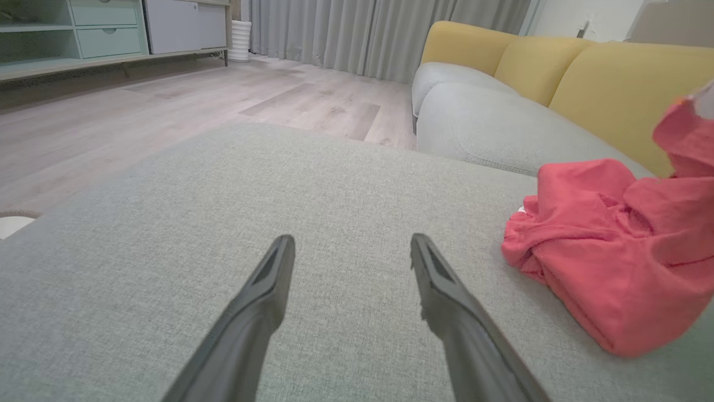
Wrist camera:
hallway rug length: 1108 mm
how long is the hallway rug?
1108 mm
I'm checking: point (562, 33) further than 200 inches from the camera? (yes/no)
No.
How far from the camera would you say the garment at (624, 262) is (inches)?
8 inches.
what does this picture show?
It's a wrist-camera view of a living room, with a grey and yellow sofa, a reddish piece of fabric, a light wood floor, a low cabinet and grey curtains.
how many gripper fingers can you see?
two
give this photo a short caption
A crumpled red cloth rests on a grey sofa seat in front of a robot gripper.
